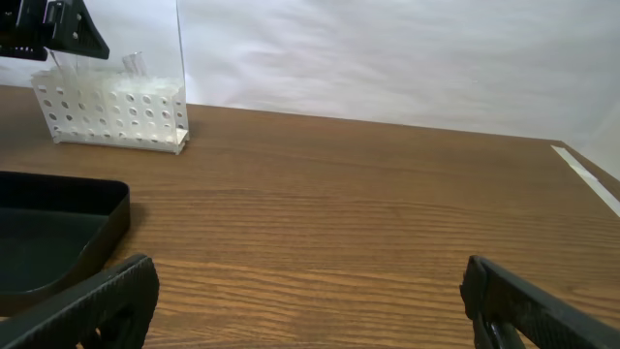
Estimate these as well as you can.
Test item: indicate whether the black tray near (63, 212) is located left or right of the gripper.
left
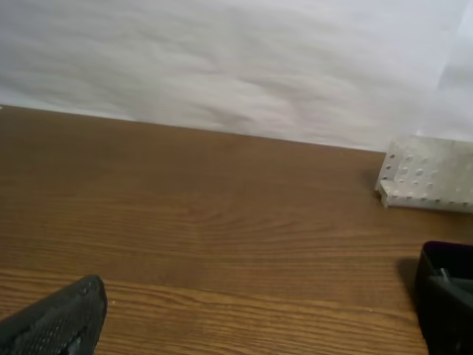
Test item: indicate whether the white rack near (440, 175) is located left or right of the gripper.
right
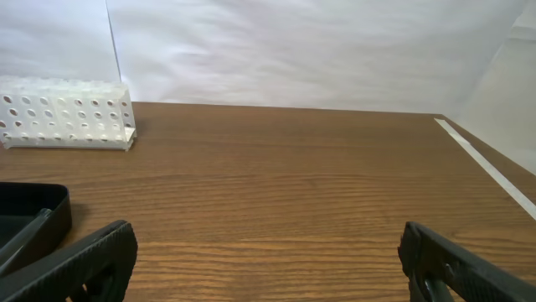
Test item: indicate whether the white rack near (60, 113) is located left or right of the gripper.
left
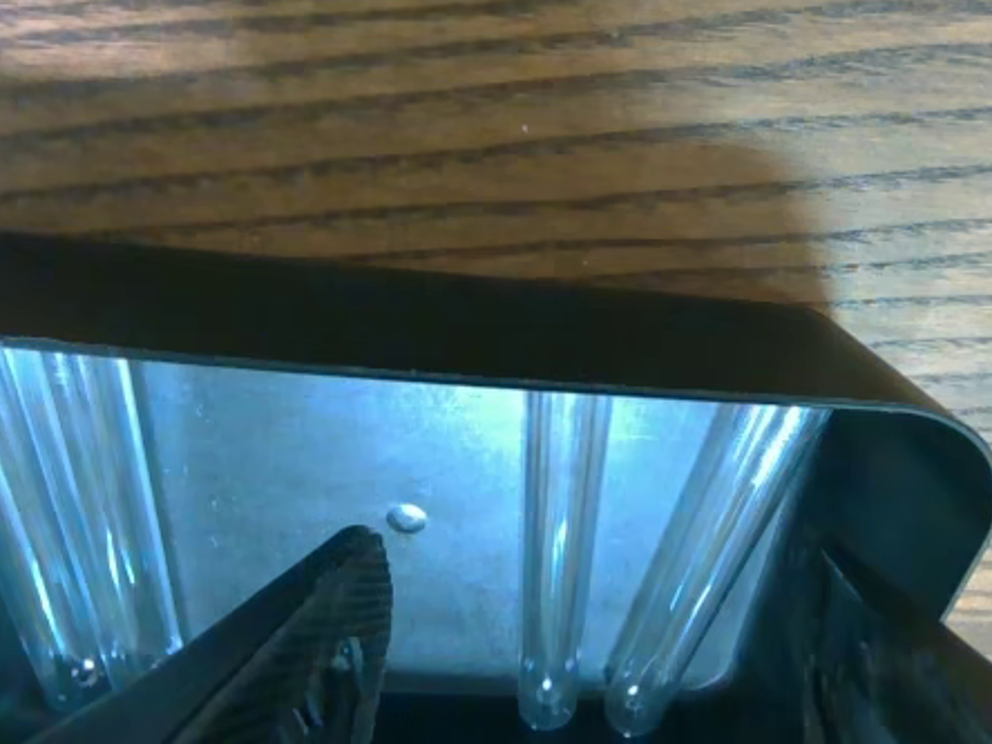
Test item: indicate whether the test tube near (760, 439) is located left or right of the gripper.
right
